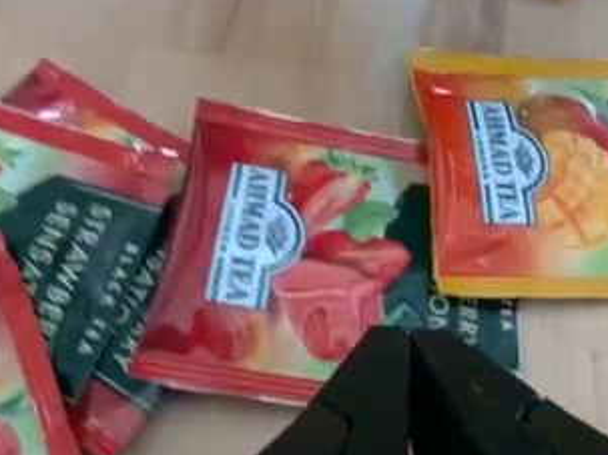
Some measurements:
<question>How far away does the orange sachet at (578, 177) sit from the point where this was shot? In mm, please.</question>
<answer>150 mm</answer>
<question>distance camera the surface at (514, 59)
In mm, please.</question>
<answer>168 mm</answer>
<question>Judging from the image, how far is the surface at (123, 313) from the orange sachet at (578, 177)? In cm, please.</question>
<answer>10.7 cm</answer>
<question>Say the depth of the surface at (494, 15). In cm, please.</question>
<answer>17.8 cm</answer>
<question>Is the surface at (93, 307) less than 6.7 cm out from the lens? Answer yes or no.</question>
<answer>no</answer>
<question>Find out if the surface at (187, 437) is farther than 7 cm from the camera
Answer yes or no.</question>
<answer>yes</answer>
